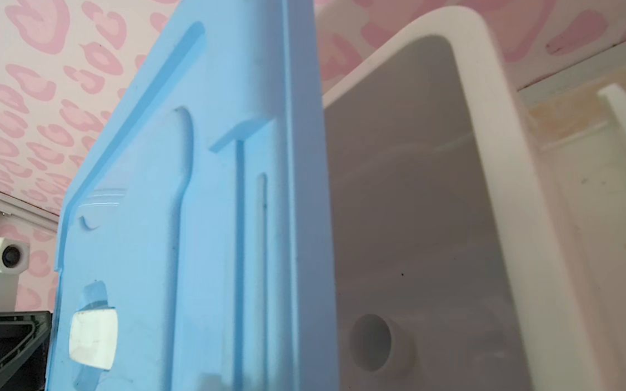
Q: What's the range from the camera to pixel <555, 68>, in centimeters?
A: 34.7 cm
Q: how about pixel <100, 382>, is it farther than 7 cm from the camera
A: yep
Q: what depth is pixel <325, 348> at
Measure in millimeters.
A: 82 mm
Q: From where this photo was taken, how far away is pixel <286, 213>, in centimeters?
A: 8.9 cm
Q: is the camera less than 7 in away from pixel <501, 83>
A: yep
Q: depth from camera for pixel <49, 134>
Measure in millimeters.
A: 534 mm
